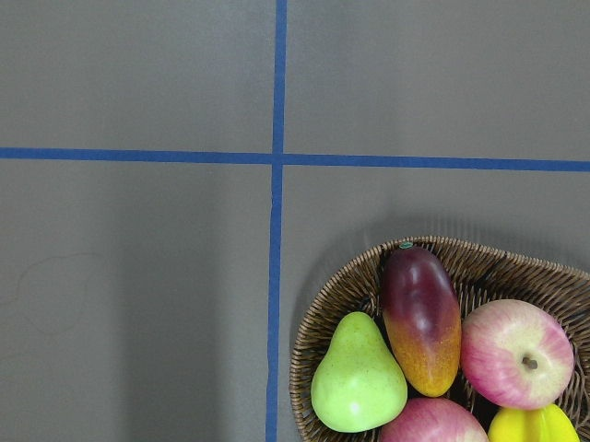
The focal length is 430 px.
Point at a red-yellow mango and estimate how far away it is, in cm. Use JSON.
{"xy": [421, 318], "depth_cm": 31.5}
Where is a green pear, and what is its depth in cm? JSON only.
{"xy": [358, 382], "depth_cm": 31.8}
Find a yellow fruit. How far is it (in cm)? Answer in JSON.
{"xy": [535, 425], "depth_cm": 31.6}
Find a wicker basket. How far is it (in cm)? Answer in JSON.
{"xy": [336, 299], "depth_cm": 36.4}
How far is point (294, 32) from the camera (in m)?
0.396
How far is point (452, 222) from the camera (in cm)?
39.5
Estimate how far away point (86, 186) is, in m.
0.386
